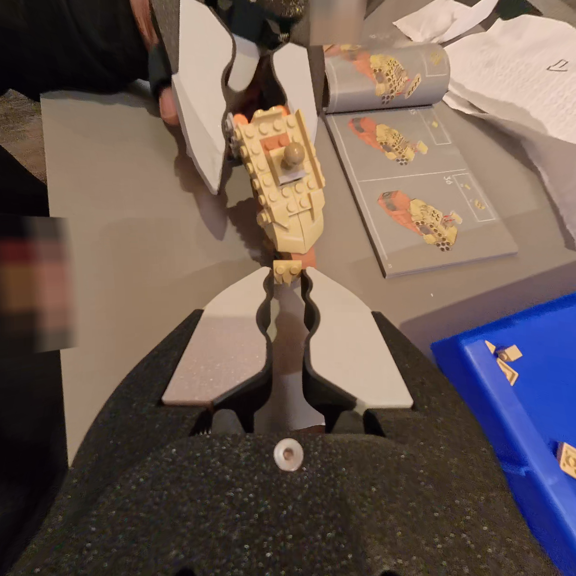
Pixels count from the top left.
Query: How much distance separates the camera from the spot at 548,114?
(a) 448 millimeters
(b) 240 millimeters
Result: (b) 240 millimeters
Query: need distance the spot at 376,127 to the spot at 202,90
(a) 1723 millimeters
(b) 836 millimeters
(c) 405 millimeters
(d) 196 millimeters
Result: (d) 196 millimeters
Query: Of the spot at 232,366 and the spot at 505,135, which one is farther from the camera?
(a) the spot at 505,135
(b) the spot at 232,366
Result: (a) the spot at 505,135
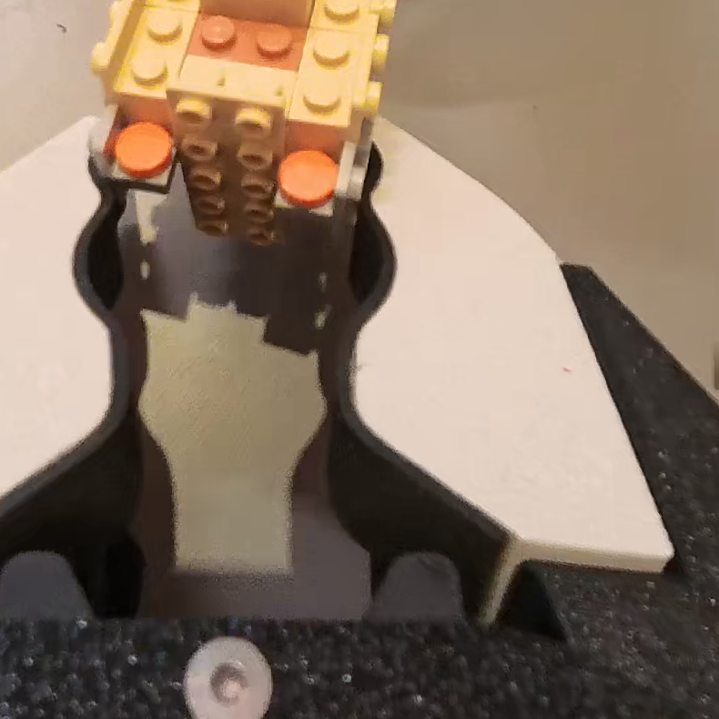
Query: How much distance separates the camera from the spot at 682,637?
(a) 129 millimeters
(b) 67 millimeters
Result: (b) 67 millimeters
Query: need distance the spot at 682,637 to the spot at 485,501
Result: 16 millimeters.
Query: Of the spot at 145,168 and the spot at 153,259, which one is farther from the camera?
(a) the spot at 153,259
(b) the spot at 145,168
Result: (a) the spot at 153,259
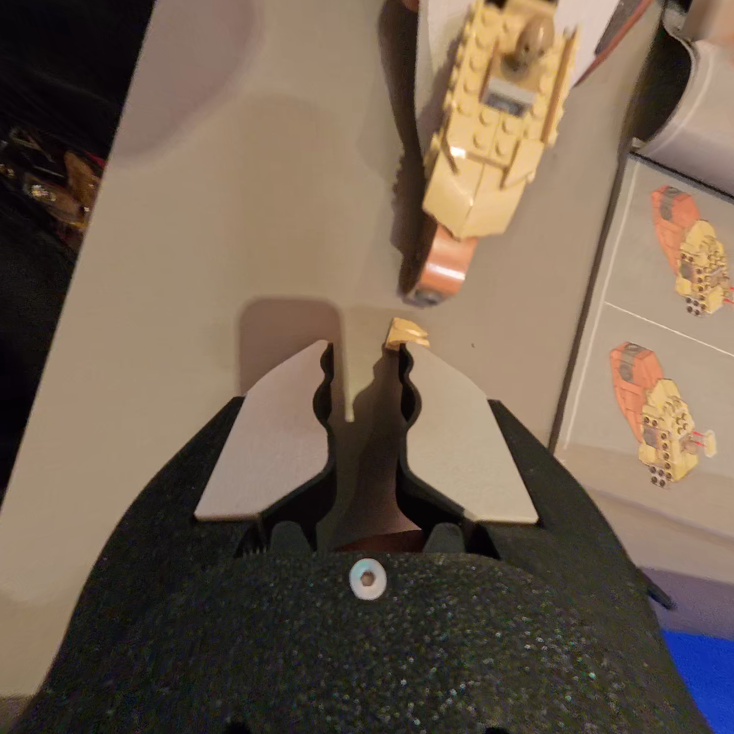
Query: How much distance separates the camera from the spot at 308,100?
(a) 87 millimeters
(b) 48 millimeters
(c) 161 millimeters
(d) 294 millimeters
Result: (c) 161 millimeters
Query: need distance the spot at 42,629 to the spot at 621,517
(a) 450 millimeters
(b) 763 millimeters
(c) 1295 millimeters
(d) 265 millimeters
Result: (d) 265 millimeters
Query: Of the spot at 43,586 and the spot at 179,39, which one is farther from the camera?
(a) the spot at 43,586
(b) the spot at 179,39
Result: (b) the spot at 179,39
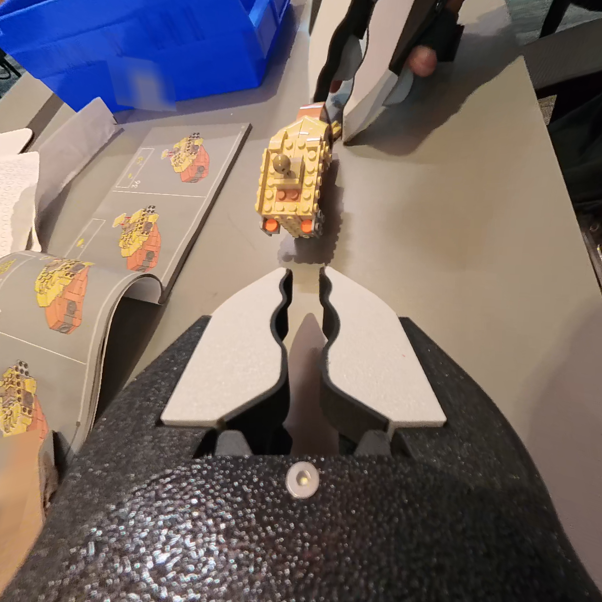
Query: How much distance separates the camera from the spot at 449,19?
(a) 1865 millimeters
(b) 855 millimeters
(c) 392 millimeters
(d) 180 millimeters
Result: (d) 180 millimeters
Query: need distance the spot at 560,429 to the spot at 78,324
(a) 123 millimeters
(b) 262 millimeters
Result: (b) 262 millimeters
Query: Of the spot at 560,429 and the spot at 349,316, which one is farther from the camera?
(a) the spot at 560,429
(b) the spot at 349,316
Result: (a) the spot at 560,429
